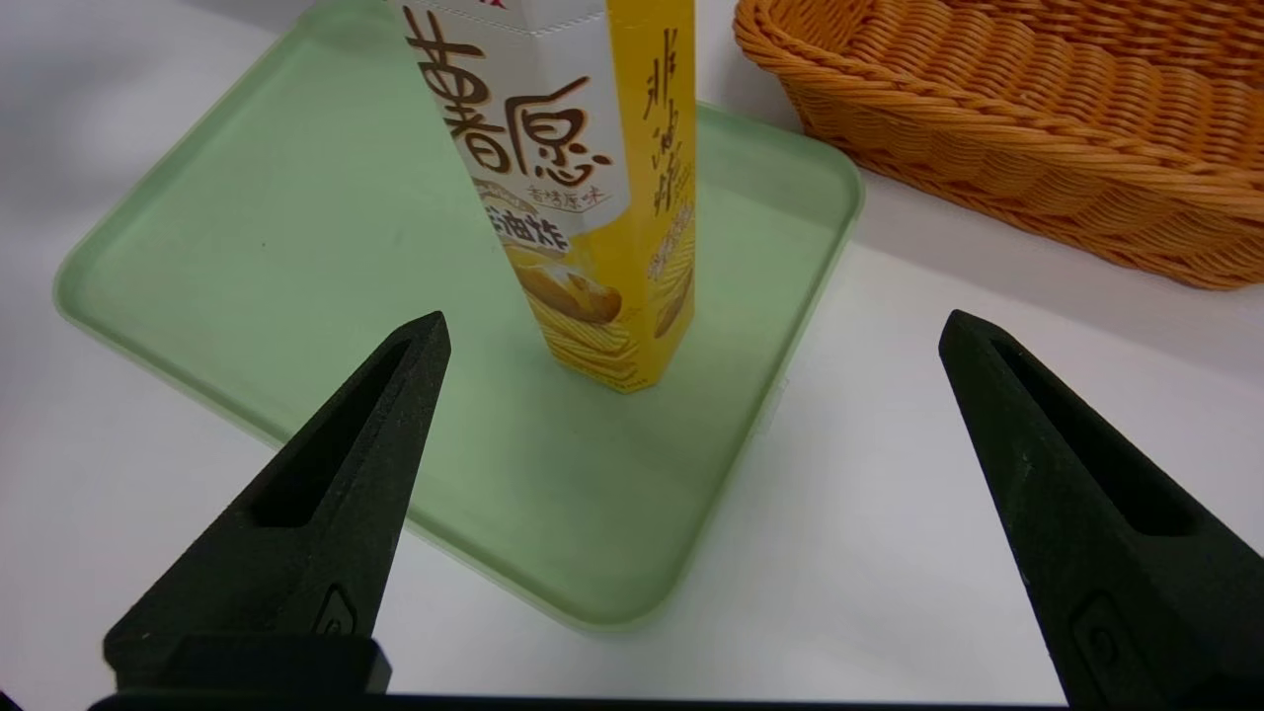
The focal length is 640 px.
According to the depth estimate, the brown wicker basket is 0.328 m from the camera.
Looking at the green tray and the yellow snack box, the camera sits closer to the yellow snack box.
